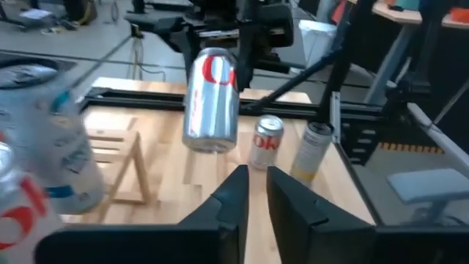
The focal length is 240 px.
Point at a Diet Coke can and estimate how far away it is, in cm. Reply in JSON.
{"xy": [269, 125], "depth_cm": 51.3}
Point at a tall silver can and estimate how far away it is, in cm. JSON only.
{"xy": [42, 130], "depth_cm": 18.7}
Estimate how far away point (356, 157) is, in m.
0.867
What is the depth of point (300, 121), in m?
0.761
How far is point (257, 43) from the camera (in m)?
0.290
